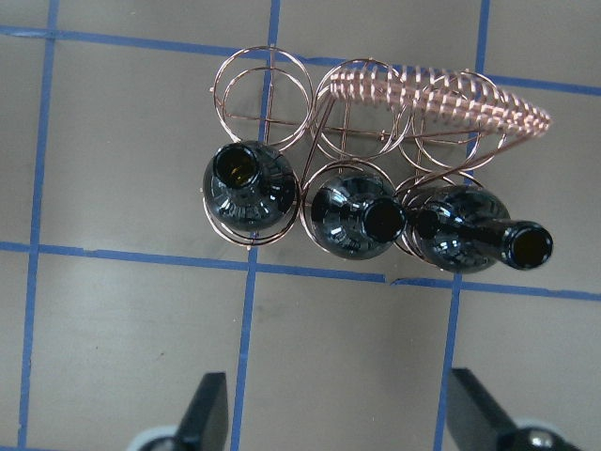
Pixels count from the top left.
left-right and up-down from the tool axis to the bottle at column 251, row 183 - left 4.0 cm, then up 7.4 cm
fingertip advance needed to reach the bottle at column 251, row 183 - 8.3 cm
